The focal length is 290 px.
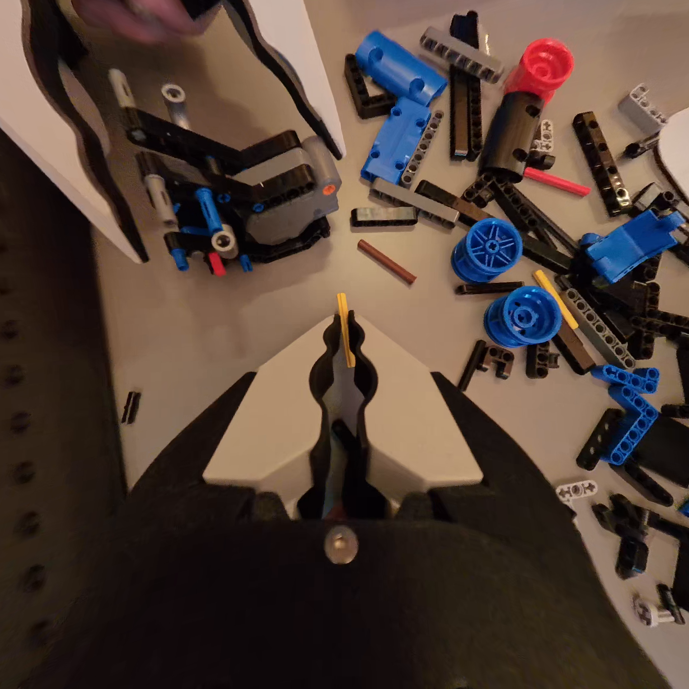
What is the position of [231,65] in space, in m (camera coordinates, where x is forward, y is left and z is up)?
(0.182, 0.071, 0.175)

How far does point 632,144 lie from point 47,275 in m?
0.336

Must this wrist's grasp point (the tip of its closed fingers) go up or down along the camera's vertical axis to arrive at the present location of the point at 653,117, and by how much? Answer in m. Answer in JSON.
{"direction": "up", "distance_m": 0.129}

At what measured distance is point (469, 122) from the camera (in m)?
0.178

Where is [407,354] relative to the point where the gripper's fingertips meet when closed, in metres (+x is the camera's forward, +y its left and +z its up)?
(-0.049, -0.022, -0.018)

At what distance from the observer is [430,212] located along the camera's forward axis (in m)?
0.168

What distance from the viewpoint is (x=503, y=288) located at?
0.164 m

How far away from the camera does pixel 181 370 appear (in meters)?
0.155

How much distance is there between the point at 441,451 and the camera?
2.74 inches

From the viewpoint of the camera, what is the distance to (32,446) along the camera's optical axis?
0.128m

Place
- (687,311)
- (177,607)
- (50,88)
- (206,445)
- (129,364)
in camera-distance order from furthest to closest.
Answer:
(687,311) → (129,364) → (50,88) → (206,445) → (177,607)

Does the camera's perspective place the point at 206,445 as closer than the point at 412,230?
Yes

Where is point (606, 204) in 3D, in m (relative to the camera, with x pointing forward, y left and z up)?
(0.181, -0.164, 0.088)

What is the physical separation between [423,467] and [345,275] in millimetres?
123

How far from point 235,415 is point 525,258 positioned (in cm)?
18.3

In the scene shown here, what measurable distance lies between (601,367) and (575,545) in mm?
149

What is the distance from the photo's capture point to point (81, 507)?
12.8 cm

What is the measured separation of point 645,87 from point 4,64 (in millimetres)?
325

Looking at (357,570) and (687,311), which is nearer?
(357,570)

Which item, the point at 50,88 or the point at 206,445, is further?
the point at 50,88

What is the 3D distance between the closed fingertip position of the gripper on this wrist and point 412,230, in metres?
0.070

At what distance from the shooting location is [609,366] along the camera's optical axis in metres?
0.159

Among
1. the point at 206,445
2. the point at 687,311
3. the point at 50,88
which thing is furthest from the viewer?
the point at 687,311

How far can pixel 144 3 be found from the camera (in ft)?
0.403

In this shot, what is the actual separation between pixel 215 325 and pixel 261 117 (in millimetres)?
132

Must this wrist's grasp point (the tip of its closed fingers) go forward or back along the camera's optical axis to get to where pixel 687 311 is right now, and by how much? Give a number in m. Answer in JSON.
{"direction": "forward", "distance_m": 0.022}

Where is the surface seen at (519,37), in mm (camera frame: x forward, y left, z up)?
(196, -118, 209)
